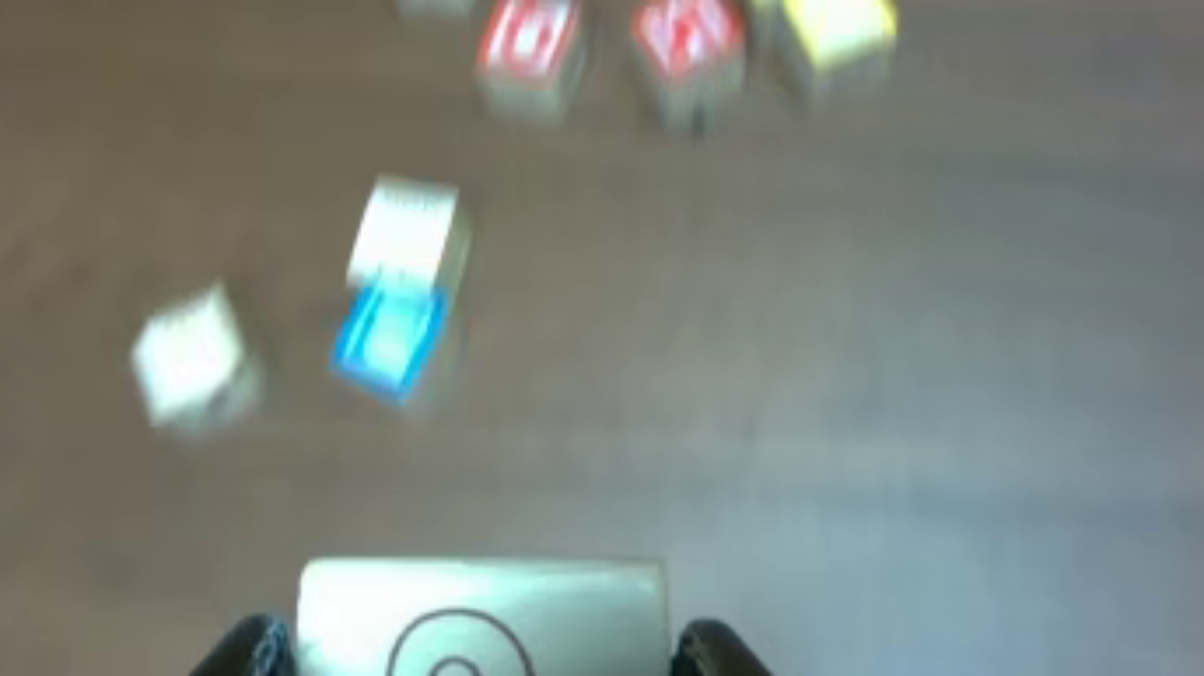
The whitish block @ (477, 663) is how far from the camera (cm)? Leave out the unit.
9.3
How wide is the small pale block @ (197, 376) where the fingers would close on it (cm)? Leave out the unit.
3.8
depth of the small pale block @ (197, 376)
Give it in cm. Leave out the unit.
37.7
